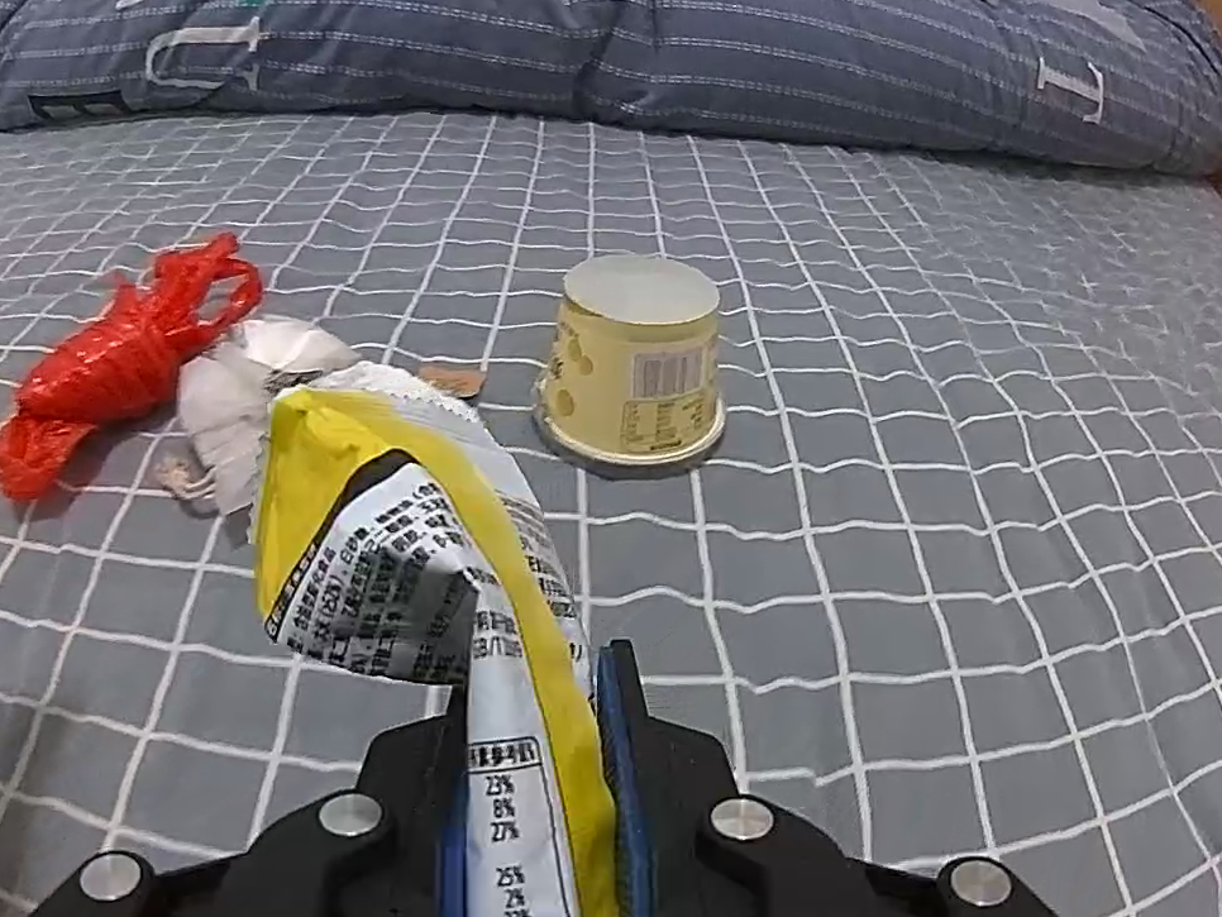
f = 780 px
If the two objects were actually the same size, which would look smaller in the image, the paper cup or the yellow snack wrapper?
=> the paper cup
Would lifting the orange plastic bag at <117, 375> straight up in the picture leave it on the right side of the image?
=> no
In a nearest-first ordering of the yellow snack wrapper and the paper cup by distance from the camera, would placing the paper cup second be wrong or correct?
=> correct
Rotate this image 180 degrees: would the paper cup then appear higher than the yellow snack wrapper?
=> no
